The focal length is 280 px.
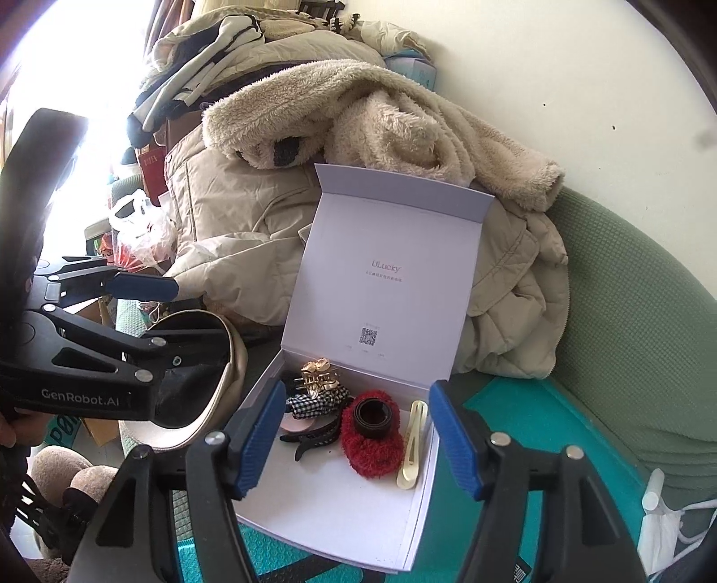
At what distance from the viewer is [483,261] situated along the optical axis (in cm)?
41.7

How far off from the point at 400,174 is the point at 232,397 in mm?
339

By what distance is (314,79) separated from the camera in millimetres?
270

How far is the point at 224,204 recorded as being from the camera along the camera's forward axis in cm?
36.4

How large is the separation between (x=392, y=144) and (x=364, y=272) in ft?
0.553

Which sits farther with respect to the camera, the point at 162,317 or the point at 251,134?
the point at 162,317

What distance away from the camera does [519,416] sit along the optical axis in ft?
1.182

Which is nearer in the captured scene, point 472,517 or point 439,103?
point 472,517

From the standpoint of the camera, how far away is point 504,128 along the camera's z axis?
0.496 metres

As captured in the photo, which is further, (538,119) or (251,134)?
(538,119)

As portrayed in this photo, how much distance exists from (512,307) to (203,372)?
45.9 cm

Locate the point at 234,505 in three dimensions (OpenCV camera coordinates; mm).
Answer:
(-137, 219, 230)

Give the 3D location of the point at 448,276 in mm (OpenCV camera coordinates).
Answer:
(116, -42, 331)

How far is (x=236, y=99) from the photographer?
261 mm

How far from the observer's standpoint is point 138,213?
37.4 centimetres

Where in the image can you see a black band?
[374,415]

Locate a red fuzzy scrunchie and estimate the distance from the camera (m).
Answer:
[371,444], 0.274 m

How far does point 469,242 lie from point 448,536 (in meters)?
0.364

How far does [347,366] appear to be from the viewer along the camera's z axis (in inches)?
13.70

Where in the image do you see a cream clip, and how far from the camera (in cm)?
[411,447], 29.6 cm
